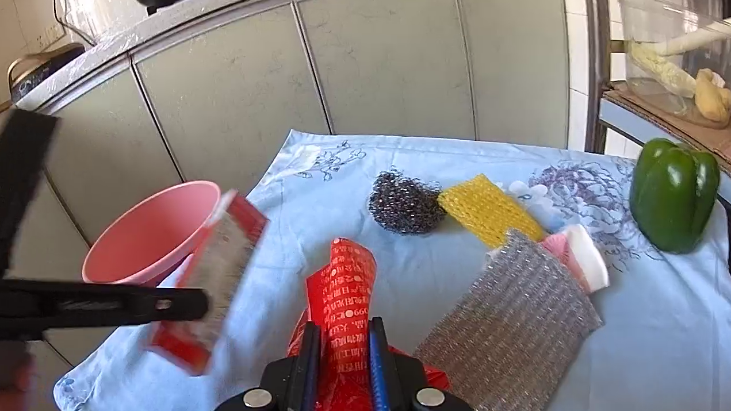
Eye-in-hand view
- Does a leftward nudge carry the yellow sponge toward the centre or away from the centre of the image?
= toward the centre
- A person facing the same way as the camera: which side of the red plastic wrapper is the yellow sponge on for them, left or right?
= right
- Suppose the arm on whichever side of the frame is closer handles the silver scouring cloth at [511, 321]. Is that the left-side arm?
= no
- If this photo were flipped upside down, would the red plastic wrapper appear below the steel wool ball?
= no
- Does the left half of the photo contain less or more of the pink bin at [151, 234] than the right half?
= more
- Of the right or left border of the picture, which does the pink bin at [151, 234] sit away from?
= right
